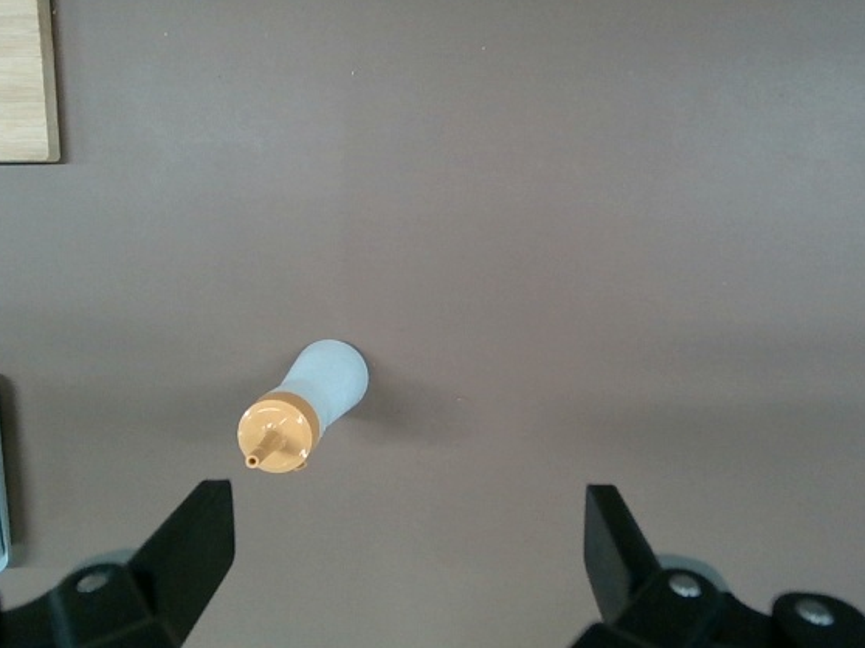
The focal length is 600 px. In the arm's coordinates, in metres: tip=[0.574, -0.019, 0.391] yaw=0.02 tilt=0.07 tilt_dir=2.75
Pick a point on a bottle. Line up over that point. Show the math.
Bottle: pixel (282, 427)
Spot straight below the gripper: (464, 305)
Gap right in the picture ≈ -0.119 m
Gap up in the picture ≈ -0.062 m
Picture right, in the arm's axes = (cos(yaw), sin(yaw)) = (cos(0.02), sin(0.02)) = (1.000, 0.020)
Picture up, in the arm's axes = (-sin(yaw), cos(yaw)) = (-0.020, 1.000)
Move = gap right × picture right + gap up × picture up = -0.119 × (1.000, 0.020) + (-0.062) × (-0.020, 1.000) = (-0.118, -0.064) m
Goal = tip + move = (0.574, -0.019) + (-0.118, -0.064) = (0.456, -0.083) m
Distance to move = √((-0.118)² + (-0.064)²) = 0.134 m
Lined up already (within 0.02 m)? 0.134 ≥ 0.02, so no
